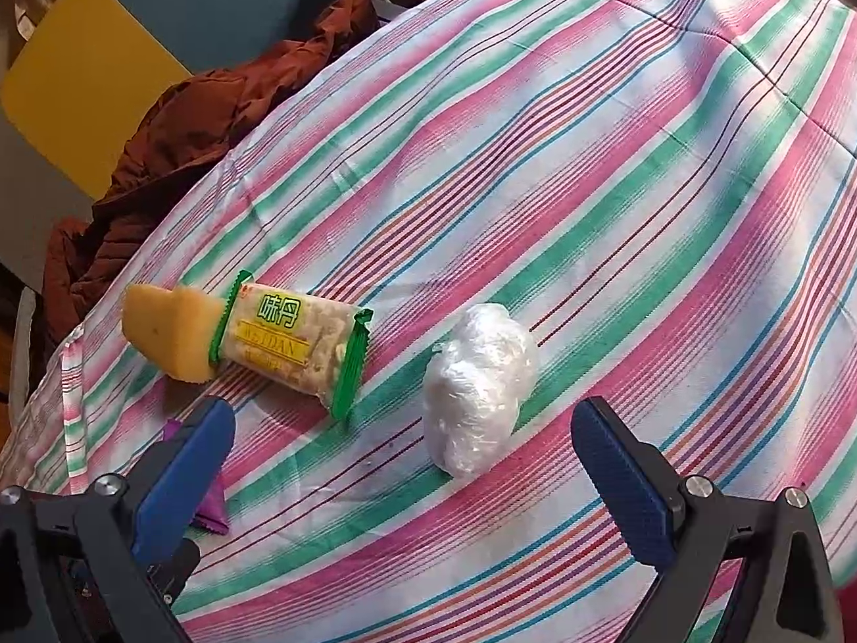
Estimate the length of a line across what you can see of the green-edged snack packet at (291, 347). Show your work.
Physical size ~ 5.0 cm
Edge pixels: (279, 382), (310, 295)
Size in the image = sqrt((310 - 279)**2 + (382 - 295)**2) = 92 px
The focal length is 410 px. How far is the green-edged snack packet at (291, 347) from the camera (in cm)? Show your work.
Depth = focal length * physical size / size in the image = 410 * 5.0 / 92 = 22.3 cm
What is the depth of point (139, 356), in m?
0.294
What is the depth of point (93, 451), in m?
0.279
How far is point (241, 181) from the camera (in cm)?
31.9
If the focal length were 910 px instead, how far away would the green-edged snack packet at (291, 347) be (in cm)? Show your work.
Depth = focal length * physical size / size in the image = 910 * 5.0 / 92 = 49.5 cm
